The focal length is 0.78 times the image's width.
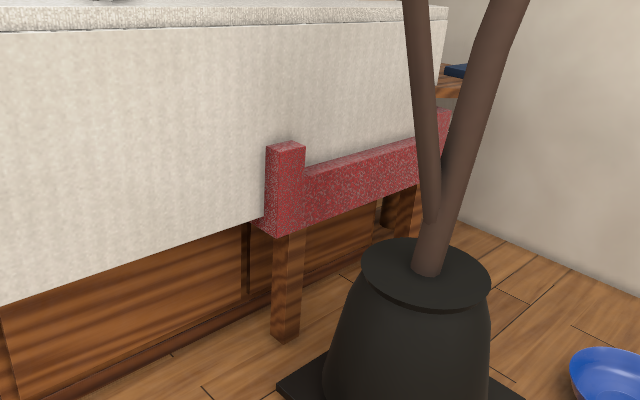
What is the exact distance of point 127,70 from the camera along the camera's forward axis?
2.817 ft

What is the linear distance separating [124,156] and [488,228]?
1.596 metres

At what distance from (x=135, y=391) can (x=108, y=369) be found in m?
0.083

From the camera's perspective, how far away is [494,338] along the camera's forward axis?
1488mm

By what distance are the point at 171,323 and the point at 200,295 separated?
9.9cm

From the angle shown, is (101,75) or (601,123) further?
(601,123)

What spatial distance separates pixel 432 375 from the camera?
1.002 meters

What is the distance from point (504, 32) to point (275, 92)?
18.92 inches

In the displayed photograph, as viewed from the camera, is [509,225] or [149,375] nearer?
[149,375]

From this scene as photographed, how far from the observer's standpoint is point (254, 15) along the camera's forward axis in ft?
3.314

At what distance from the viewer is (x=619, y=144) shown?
5.458 ft

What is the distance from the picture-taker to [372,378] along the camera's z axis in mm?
1042

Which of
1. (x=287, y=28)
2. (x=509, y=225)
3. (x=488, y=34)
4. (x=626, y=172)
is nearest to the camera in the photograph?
(x=488, y=34)

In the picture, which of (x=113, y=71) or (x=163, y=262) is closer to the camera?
(x=113, y=71)

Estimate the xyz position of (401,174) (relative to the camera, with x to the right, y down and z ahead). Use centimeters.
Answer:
(24.1, -7.6, 149.3)

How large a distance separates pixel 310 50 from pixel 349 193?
0.395 metres

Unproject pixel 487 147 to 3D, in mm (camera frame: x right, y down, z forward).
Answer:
(666, -209, 2005)

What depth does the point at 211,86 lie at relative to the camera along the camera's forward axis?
98.6cm

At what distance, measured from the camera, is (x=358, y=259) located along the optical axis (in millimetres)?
1821

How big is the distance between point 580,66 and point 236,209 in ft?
4.205

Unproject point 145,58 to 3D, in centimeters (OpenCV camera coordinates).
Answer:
(-30.2, -24.5, 87.3)

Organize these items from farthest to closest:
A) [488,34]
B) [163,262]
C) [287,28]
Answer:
[163,262] > [287,28] > [488,34]

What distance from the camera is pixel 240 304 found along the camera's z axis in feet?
4.808
